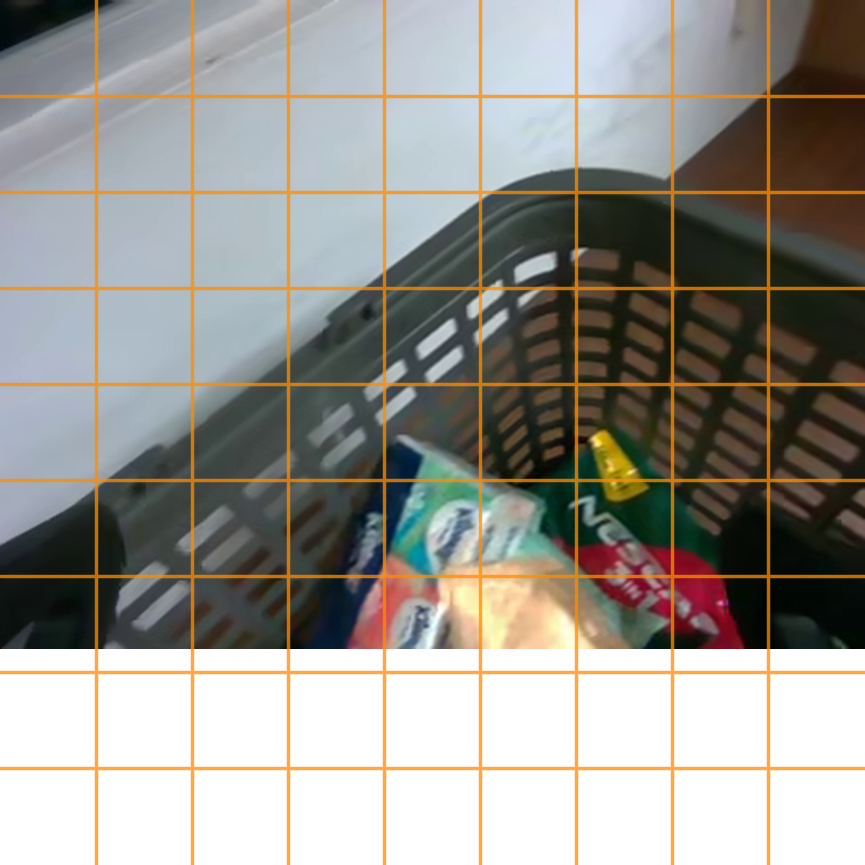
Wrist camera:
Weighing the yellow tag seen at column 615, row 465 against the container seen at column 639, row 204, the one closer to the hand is the container.
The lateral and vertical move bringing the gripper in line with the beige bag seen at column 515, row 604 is 1.4 inches to the right and 6.5 inches down.
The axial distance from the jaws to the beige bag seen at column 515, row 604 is 4.6 inches.
